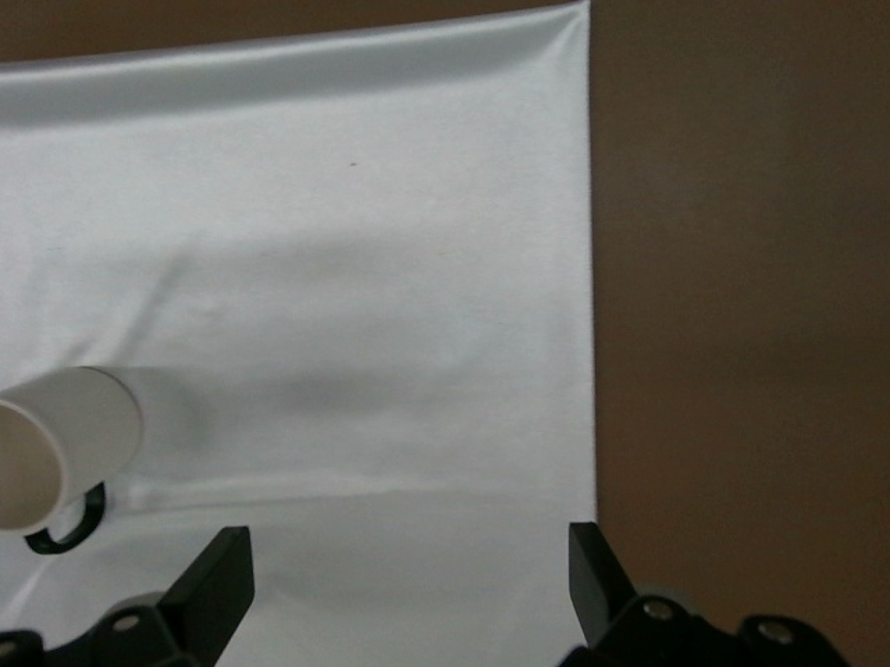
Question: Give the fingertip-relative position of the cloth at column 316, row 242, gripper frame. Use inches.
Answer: left: 3.2 inches, up: 3.9 inches, forward: 9.1 inches

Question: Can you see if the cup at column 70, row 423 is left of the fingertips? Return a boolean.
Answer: true

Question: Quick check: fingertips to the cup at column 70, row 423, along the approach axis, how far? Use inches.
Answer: 7.1 inches

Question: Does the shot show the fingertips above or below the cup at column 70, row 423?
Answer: below

